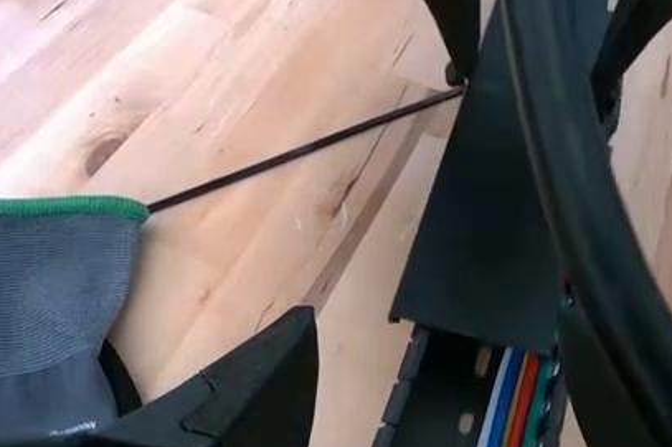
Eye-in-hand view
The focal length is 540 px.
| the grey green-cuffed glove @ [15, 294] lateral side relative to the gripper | Left |
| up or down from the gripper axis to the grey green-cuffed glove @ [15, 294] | Down |
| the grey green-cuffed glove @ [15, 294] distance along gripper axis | 8 cm |
